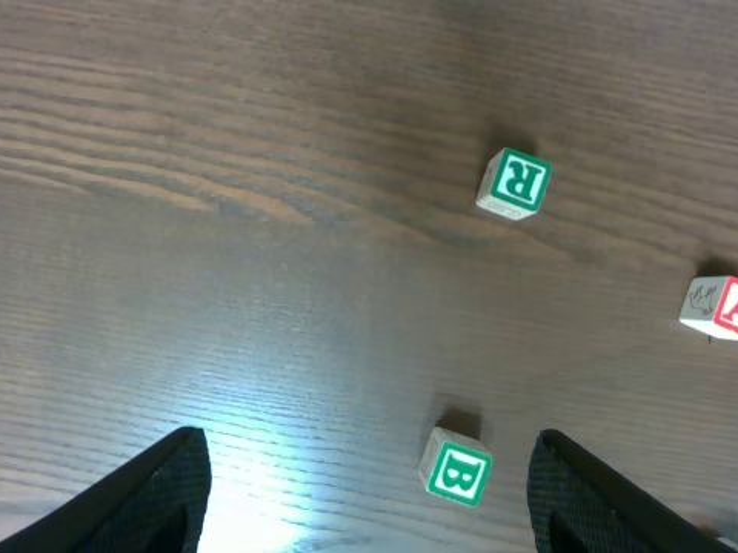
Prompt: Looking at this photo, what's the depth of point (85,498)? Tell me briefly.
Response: Looking through the camera, point (85,498) is about 0.065 meters away.

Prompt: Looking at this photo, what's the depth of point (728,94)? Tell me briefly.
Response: Looking through the camera, point (728,94) is about 0.321 meters away.

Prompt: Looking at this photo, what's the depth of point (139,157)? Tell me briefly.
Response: Looking through the camera, point (139,157) is about 0.298 meters away.

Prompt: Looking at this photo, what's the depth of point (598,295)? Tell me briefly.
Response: Looking through the camera, point (598,295) is about 0.311 meters away.

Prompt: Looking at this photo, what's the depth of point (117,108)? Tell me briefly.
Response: Looking through the camera, point (117,108) is about 0.298 meters away.

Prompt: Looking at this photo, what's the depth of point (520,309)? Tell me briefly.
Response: Looking through the camera, point (520,309) is about 0.308 meters away.

